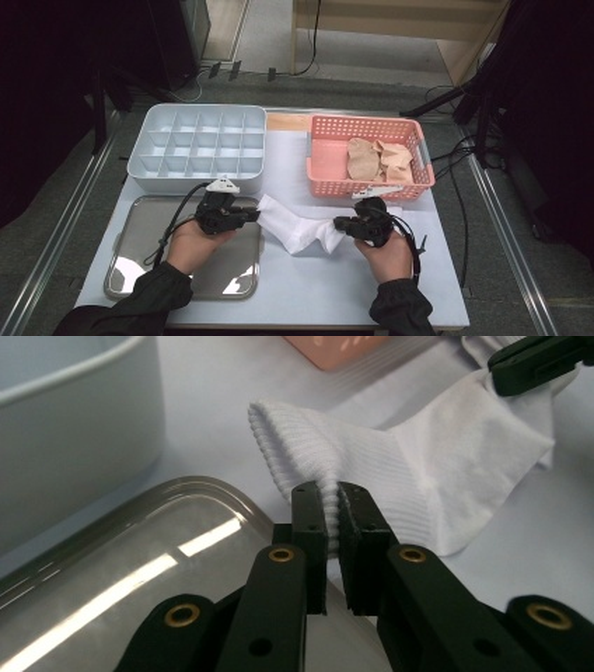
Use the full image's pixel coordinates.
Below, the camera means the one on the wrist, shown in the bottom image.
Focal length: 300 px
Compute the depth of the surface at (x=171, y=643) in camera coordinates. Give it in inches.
2.0
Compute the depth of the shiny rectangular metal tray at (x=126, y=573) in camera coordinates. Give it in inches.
5.3
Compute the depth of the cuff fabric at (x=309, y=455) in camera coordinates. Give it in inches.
4.8
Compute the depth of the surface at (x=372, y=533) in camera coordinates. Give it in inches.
3.1
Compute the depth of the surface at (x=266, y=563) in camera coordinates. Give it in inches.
2.7
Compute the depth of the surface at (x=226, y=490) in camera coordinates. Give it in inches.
6.5
